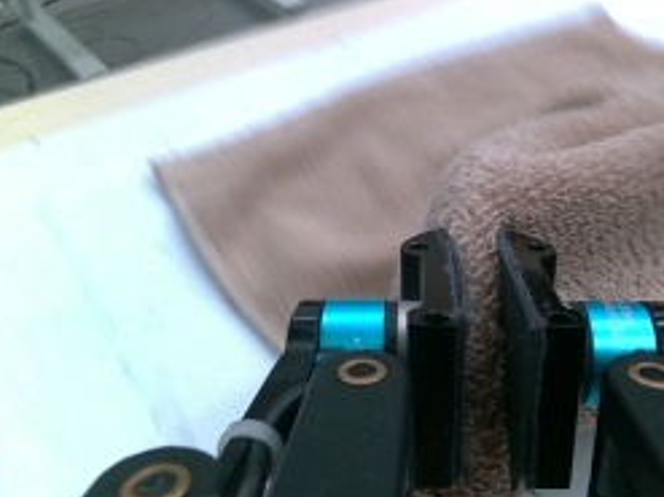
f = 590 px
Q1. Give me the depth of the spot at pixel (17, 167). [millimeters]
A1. 332

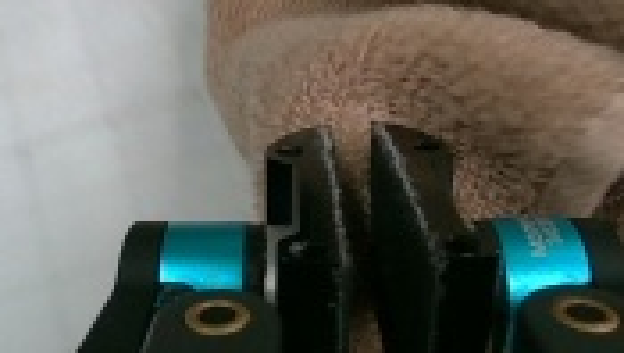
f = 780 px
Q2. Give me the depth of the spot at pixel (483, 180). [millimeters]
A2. 115

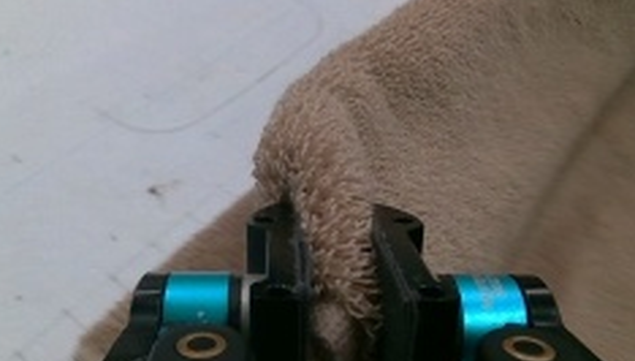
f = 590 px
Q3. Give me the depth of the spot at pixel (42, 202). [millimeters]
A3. 215

